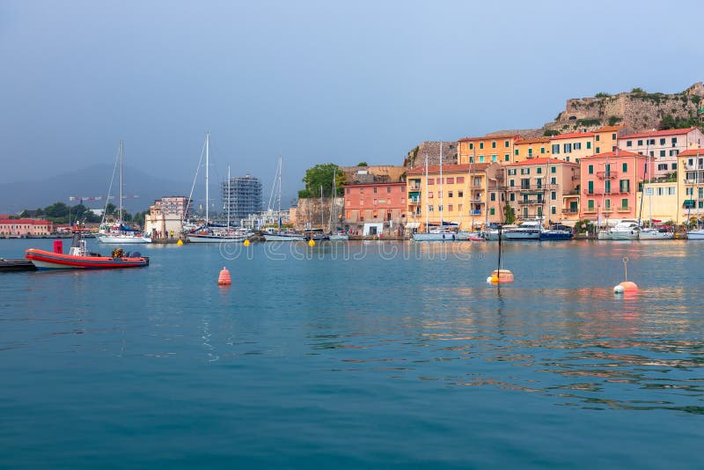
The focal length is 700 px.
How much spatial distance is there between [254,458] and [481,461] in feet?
10.0

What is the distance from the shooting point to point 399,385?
44.5 ft

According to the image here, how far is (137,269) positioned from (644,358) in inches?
1613

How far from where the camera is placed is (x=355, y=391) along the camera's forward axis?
13.1 metres

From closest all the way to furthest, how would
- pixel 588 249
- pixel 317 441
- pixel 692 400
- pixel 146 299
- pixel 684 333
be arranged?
pixel 317 441 < pixel 692 400 < pixel 684 333 < pixel 146 299 < pixel 588 249

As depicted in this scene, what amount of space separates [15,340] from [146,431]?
10640 millimetres

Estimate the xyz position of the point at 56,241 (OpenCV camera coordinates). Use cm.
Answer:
(-2051, 46, 4878)

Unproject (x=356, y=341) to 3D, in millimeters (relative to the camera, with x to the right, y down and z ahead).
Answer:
(129, 2848, 18703)

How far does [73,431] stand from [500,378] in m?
7.93

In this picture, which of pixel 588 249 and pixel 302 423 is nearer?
pixel 302 423

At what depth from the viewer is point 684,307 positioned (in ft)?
84.0

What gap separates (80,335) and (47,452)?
10.9 m

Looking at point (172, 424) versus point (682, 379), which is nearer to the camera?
point (172, 424)

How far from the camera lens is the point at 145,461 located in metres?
9.44

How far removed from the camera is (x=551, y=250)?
6988 cm

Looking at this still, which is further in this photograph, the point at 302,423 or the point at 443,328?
the point at 443,328

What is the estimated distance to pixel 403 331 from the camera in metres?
20.5

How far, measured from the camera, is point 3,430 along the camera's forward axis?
35.4 ft

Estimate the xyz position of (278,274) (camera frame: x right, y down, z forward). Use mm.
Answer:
(-4778, 2546, 45656)

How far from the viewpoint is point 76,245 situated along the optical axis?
157 ft

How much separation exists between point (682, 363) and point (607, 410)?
189 inches

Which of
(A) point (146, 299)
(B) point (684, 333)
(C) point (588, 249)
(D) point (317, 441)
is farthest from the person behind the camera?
(C) point (588, 249)

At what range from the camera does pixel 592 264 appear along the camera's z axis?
49469 millimetres
